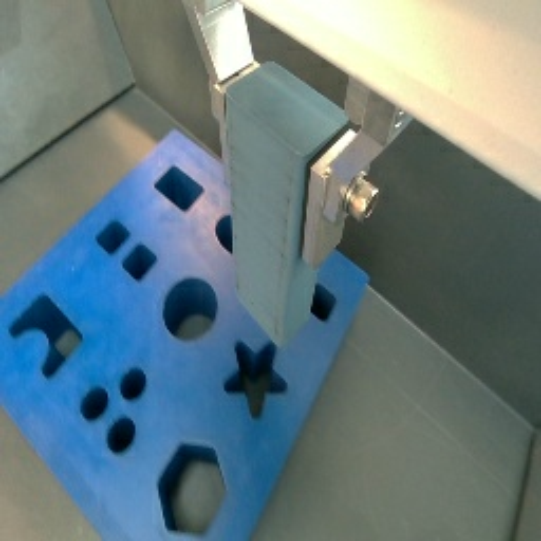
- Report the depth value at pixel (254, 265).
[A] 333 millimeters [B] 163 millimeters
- B
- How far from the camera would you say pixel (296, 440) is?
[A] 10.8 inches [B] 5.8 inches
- A
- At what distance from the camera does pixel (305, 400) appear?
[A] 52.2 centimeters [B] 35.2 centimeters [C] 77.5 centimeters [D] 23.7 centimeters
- D
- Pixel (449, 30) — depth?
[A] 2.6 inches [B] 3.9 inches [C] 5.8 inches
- A
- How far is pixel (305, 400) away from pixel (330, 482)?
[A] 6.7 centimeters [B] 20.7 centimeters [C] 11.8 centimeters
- A
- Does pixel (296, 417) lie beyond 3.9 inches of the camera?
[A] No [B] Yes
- B
